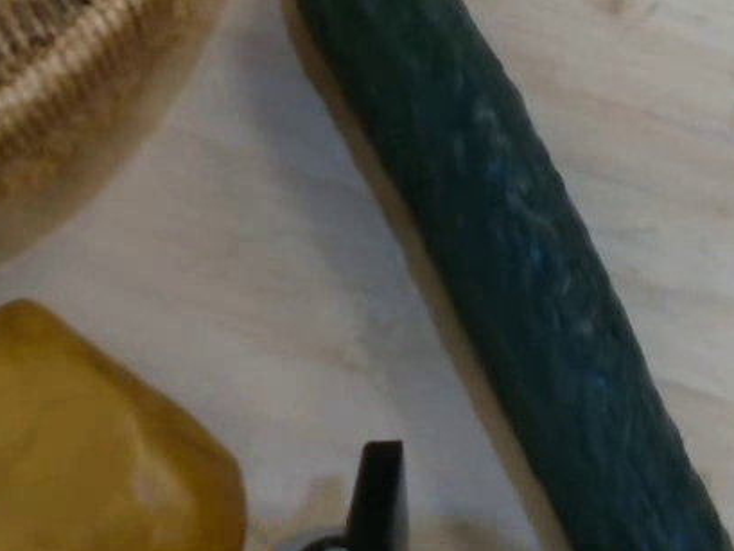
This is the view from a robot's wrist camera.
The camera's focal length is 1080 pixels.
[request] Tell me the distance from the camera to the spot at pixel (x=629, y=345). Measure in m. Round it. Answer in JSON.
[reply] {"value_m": 0.25}
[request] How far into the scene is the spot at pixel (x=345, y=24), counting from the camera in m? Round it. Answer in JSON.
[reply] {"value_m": 0.27}
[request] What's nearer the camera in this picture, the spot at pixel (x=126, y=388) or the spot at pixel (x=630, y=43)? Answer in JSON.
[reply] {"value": "spot at pixel (x=126, y=388)"}
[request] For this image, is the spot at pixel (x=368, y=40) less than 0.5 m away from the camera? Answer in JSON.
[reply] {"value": true}
